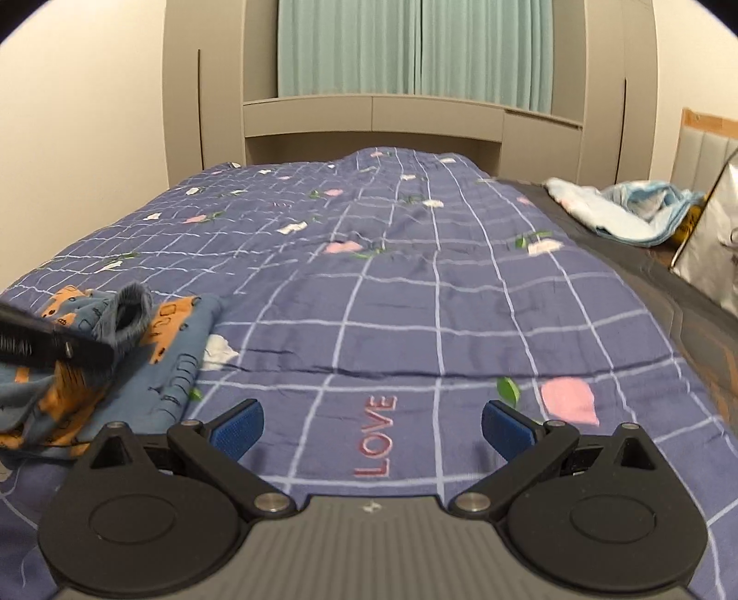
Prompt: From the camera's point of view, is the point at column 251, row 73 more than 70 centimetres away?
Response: yes

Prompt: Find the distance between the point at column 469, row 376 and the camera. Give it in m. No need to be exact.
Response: Around 0.21 metres.

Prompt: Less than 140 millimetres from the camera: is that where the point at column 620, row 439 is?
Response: yes

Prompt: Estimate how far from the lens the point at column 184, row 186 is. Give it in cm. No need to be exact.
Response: Maybe 95 centimetres.

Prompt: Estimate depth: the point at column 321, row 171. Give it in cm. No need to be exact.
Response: Roughly 100 centimetres.

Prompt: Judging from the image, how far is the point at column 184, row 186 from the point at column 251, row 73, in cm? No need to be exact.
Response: Just about 111 centimetres.

